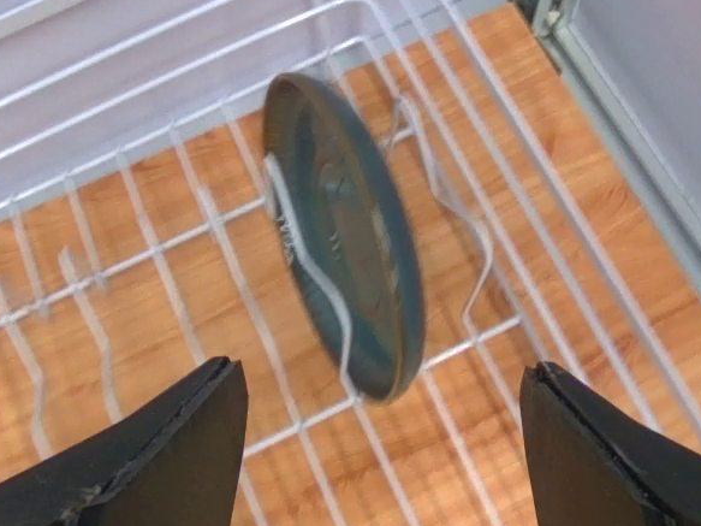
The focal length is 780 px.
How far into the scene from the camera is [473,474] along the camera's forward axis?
355 millimetres

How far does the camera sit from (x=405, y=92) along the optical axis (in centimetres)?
42.0

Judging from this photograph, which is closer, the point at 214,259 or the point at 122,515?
the point at 122,515

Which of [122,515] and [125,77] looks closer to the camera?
[122,515]

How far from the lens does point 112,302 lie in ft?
1.286

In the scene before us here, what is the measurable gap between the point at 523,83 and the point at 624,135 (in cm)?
7.2

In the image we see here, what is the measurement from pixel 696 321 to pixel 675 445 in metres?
0.307

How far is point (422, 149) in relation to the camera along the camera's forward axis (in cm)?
40.5

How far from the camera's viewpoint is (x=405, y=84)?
1.383 ft

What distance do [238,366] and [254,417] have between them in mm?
229

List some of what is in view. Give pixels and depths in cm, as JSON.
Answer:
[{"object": "grey-teal plate", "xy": [343, 235], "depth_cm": 29.6}]

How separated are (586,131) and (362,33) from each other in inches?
5.13

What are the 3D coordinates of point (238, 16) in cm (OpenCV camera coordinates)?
(-5.3, -11.7, 37.3)

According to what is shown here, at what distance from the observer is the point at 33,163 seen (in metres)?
0.395

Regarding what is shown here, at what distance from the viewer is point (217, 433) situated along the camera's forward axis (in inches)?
5.07

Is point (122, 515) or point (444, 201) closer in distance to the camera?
point (122, 515)

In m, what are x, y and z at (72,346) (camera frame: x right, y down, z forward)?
(-0.137, 0.041, 0.386)

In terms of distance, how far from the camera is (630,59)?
0.435 metres
